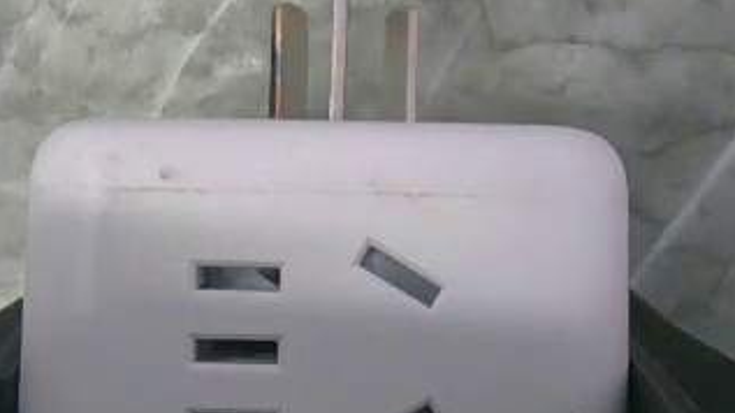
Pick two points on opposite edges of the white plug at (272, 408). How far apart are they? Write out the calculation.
Real size ≈ 5.4 cm
Endpoints: (19, 408), (624, 408)
Size in pixels = 624 − 19 = 605 px
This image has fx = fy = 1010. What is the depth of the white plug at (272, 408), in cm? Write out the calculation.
Distance = focal length × real size / size in pixels = 1010 × 5.4 / 605 = 9.0 cm
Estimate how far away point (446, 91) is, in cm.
15.1
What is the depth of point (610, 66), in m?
0.15
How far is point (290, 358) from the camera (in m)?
0.09
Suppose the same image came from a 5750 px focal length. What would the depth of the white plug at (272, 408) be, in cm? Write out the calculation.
Distance = focal length × real size / size in pixels = 5750 × 5.4 / 605 = 51.3 cm
